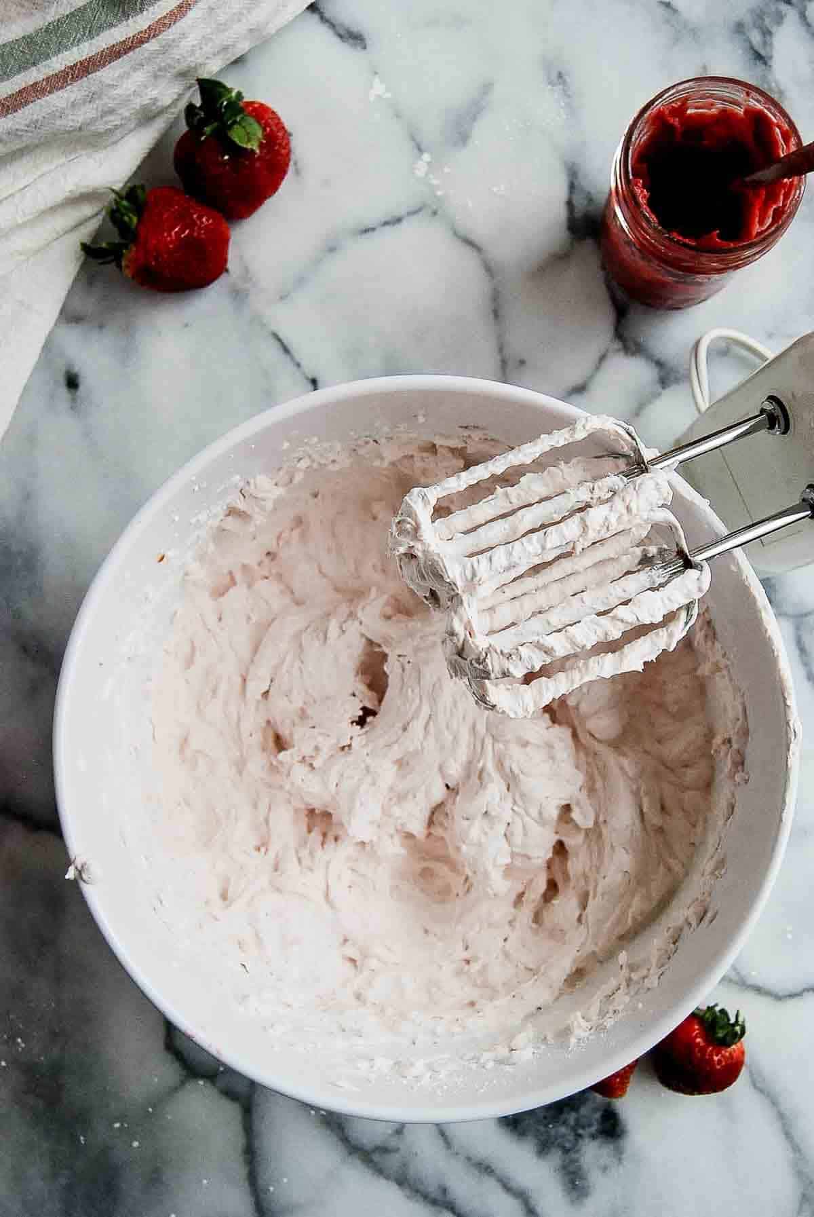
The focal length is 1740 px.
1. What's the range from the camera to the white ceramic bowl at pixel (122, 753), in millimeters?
599 mm.
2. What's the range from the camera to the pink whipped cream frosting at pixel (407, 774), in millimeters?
623 mm.
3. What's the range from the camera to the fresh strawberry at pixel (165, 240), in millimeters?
615 mm.
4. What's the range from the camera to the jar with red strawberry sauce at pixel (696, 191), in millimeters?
611 mm.
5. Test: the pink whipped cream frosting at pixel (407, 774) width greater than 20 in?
No.
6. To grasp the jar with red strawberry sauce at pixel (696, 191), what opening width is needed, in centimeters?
6.4 cm.
